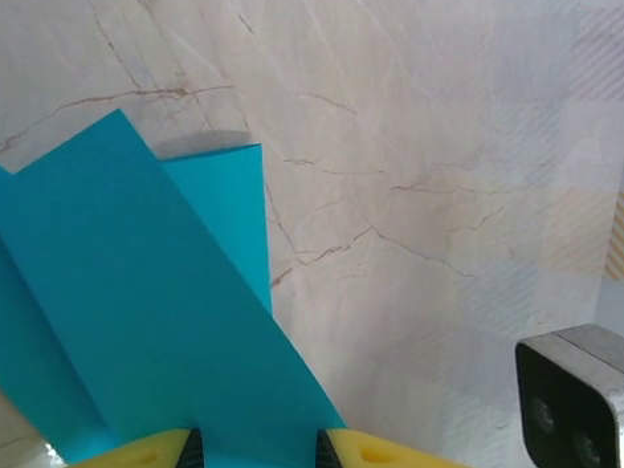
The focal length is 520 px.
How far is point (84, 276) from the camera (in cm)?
8.1
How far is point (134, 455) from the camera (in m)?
0.08
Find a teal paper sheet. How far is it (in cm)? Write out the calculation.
Position in the image: (166, 336)
Edges: (103, 413), (267, 313)
Span in the image = √((267 − 103)² + (413 − 313)²) = 192 px
True span ≈ 3.3 cm
Depth = focal length × true span / span in the image = 520 × 3.3 / 192 = 8.9 cm
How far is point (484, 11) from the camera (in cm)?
19.6
